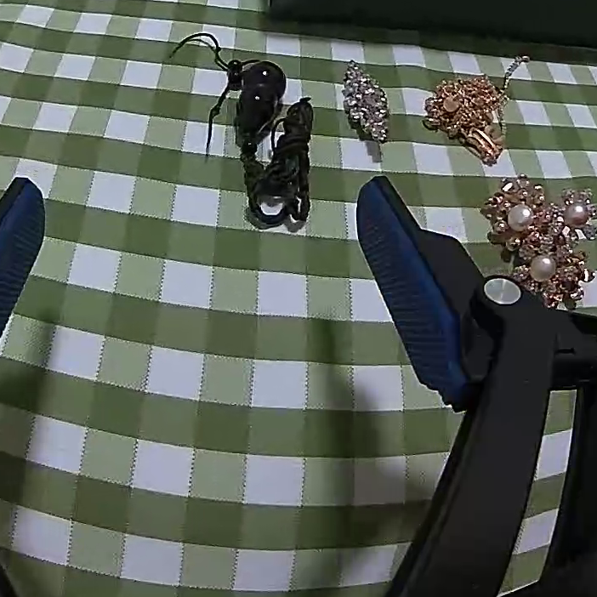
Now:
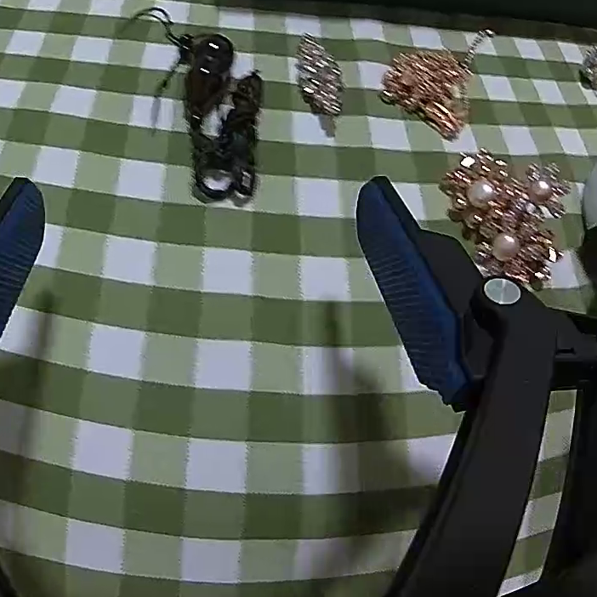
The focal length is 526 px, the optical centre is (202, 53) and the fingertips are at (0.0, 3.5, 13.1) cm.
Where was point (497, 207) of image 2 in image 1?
[535, 230]
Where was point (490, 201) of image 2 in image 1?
[528, 225]
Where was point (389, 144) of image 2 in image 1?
[432, 169]
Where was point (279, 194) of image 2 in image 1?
[330, 219]
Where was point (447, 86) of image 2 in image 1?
[486, 112]
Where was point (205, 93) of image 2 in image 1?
[257, 120]
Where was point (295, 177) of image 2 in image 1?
[345, 202]
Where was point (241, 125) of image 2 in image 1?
[293, 151]
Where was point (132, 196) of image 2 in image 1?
[186, 222]
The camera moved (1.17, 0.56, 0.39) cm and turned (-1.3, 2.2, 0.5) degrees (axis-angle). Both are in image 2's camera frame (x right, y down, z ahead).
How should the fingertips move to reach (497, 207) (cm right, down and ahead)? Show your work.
In image 1: (535, 230)
Lens distortion: too large to triangulate
Depth by eye: about 14.5 cm
Right of the camera: about 9.5 cm
Down from the camera: about 5.0 cm
From the fingertips = (right, down, depth) - fingertips = (9.5, 5.0, 14.5) - (0.0, 3.5, 13.1) = (9.5, 1.5, 1.4) cm
Between the fingers? no
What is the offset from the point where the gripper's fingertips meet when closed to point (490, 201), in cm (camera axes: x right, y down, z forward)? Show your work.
In image 1: (528, 225)
Lens distortion: too large to triangulate
Depth by eye: about 14.7 cm
Right of the camera: about 9.3 cm
Down from the camera: about 4.8 cm
From the fingertips = (right, down, depth) - fingertips = (9.3, 4.8, 14.7) - (0.0, 3.5, 13.1) = (9.3, 1.3, 1.6) cm
Between the fingers? no
